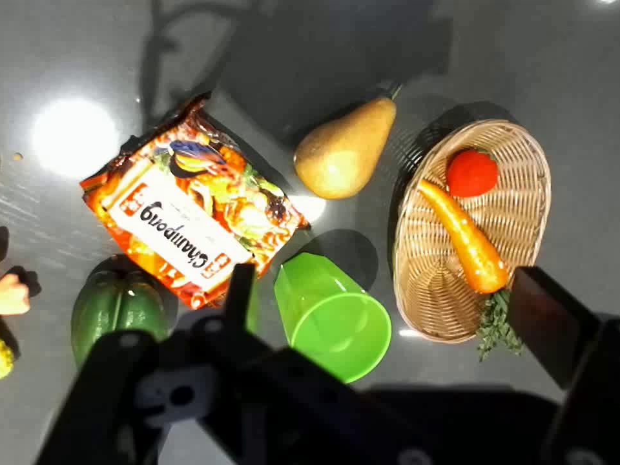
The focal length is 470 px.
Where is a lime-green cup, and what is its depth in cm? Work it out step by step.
Location: (311, 288)
Edges: (277, 275), (380, 363)
Span in pixels = √((380 − 277)² + (363 − 275)²) = 135 px
Actual span ≈ 12.6 cm
Depth = focal length × actual span / span in pixels = 470 × 12.6 / 135 = 43.9 cm
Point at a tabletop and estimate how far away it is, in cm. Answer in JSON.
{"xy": [615, 161], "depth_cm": 54.0}
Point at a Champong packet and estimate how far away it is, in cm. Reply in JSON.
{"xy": [188, 219], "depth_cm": 39.1}
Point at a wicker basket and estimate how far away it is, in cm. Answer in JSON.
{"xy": [518, 204], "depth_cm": 48.3}
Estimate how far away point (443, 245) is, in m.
0.505
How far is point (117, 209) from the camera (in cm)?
37.1
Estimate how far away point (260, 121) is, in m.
0.417
